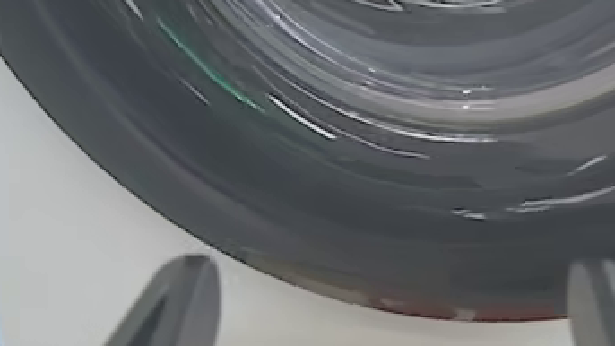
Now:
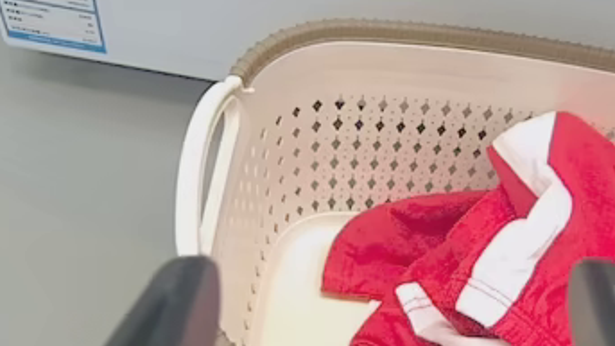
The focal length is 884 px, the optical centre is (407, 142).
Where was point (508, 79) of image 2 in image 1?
out of view
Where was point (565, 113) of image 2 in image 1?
out of view
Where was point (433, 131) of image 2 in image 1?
out of view
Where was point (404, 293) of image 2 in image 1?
out of view
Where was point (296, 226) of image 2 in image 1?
out of view
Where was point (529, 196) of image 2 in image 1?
out of view
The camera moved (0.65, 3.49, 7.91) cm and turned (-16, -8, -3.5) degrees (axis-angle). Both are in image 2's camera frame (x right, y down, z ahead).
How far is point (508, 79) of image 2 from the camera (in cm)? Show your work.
In image 1: out of view, so can't triangulate
Depth ≈ 48.1 cm
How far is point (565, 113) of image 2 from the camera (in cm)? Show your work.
In image 1: out of view, so can't triangulate
Depth ≈ 47.9 cm
